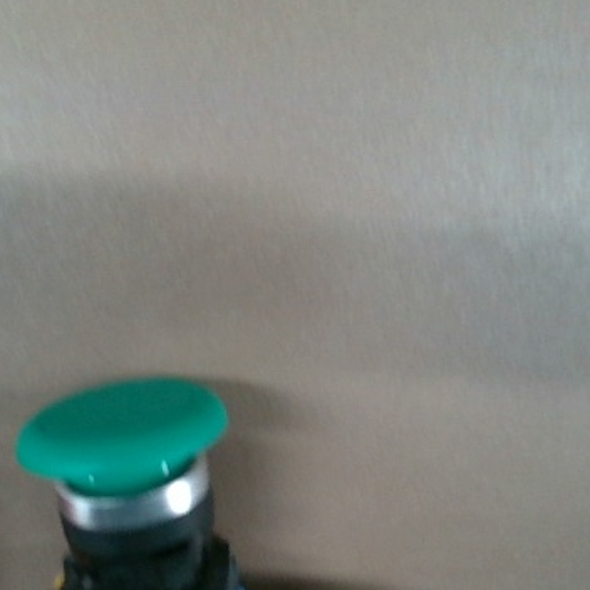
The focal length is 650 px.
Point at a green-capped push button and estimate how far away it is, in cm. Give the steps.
Position in the image: (123, 438)
Edge pixels: (22, 464), (226, 413)
Span in the image = sqrt((226 - 22)^2 + (464 - 413)^2) = 210 px
Physical span ≈ 3.7 cm
Distance = focal length * physical span / span in the image = 650 * 3.7 / 210 = 11.5 cm
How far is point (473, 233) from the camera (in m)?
0.125
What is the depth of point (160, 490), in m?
0.112
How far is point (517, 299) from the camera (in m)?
0.127
